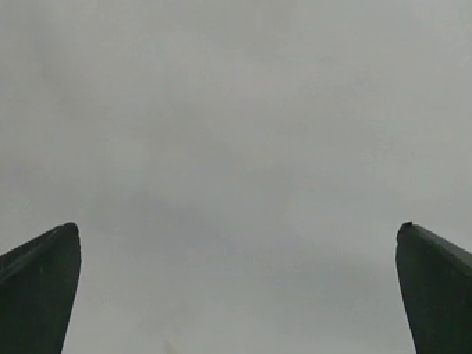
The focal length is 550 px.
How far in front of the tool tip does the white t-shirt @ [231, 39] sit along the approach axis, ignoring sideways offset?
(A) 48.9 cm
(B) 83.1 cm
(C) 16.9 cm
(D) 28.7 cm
(C)

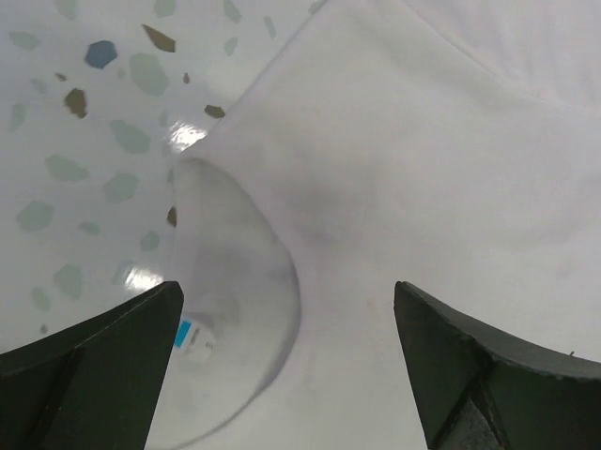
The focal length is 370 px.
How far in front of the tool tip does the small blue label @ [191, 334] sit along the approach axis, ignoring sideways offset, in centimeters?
0.8 cm

